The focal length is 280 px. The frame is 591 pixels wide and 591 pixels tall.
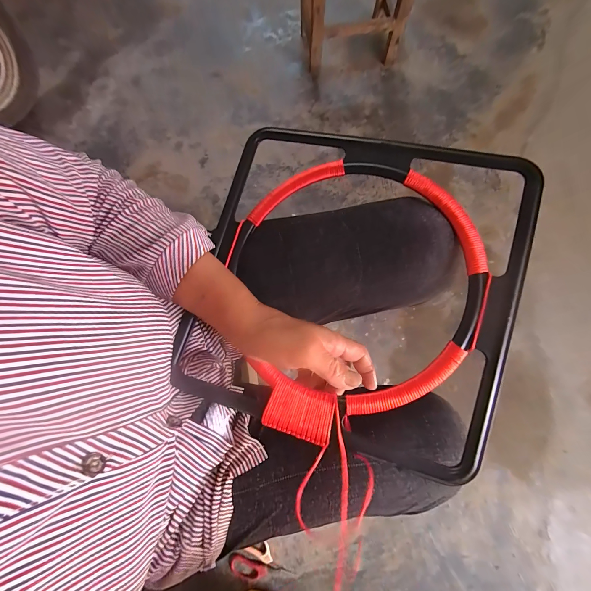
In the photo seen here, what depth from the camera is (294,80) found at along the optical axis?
2.988 ft

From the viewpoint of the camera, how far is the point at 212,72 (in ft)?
3.07

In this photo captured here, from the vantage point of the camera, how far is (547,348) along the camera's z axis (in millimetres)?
711

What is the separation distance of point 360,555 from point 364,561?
0.049ft

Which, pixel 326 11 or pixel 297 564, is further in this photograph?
pixel 326 11

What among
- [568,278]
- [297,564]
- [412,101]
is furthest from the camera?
[412,101]

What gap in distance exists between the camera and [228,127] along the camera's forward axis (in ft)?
2.84

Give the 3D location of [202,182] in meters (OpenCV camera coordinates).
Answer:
(-0.272, -0.333, 0.843)

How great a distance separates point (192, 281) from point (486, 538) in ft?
2.75

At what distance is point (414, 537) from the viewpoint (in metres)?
0.64

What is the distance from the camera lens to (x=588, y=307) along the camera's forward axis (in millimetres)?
757

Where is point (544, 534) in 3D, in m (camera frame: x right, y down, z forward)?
(0.559, 0.535, 0.628)

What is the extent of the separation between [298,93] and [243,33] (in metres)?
0.28

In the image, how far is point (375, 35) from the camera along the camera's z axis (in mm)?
837

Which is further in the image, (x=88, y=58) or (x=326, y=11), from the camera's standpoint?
(x=88, y=58)

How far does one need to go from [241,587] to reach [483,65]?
5.200ft

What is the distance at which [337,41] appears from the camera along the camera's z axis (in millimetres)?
852

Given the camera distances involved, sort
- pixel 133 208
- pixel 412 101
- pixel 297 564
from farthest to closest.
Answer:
pixel 412 101, pixel 297 564, pixel 133 208

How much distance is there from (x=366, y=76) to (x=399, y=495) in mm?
1139

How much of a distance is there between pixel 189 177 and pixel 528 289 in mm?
1010

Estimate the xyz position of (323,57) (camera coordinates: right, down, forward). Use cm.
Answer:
(8.9, -75.8, 90.3)

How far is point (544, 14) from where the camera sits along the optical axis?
0.91 metres
